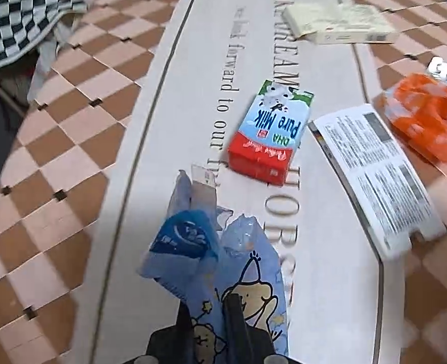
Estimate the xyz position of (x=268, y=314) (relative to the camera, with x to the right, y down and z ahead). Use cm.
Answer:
(2.2, 6.3, 14.0)

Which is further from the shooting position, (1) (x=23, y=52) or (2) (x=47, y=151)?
(1) (x=23, y=52)

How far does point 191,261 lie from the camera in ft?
0.334

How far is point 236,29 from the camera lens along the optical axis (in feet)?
1.356

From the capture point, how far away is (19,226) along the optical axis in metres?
0.292

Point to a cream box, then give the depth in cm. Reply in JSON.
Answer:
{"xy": [336, 24], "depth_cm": 39.7}

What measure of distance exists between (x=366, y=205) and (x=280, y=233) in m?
0.088

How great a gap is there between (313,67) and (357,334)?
305mm

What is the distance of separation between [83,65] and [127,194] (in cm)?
24.0

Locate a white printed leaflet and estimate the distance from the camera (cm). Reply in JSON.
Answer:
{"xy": [376, 176], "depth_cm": 28.7}

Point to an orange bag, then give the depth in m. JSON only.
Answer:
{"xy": [432, 120], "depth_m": 0.279}

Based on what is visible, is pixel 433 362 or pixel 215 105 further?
pixel 215 105

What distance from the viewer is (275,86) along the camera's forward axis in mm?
327

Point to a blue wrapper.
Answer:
(200, 253)

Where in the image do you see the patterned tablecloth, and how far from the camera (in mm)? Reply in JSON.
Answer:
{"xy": [155, 161], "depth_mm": 315}

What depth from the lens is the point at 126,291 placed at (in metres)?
0.255

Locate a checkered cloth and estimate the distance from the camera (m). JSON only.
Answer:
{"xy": [3, 18], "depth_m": 0.714}

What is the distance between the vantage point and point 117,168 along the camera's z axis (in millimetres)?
316

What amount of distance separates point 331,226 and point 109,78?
0.328 meters

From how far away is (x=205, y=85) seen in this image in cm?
36.1

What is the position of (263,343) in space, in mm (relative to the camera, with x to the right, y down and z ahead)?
(13, 50, 89)

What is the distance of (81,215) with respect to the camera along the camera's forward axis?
0.960 feet

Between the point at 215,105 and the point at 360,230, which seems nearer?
the point at 360,230
